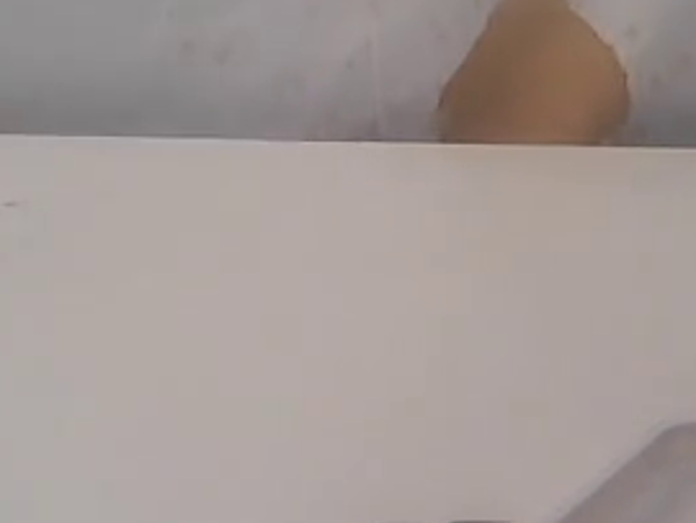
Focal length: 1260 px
1. Is the surface at (511, 307) located more distant from the camera compared to the surface at (261, 475)? (Y/N)
Y.
2. The surface at (426, 367): less than 10 inches from camera? (Y/N)
N.
3. More than 10 inches between the camera and the surface at (243, 209)? (Y/N)
Y.
4. distance camera the surface at (235, 57)
I need it in inches.
28.9 inches.
5. 10 inches — is the surface at (202, 266) closer than that to the camera? (Y/N)
N.
6. Estimate the camera's range to the surface at (601, 428). I need it in inches.
18.8 inches.
7. Calculate the distance from the surface at (243, 209) to the surface at (235, 57). I need it in inches.
4.6 inches.
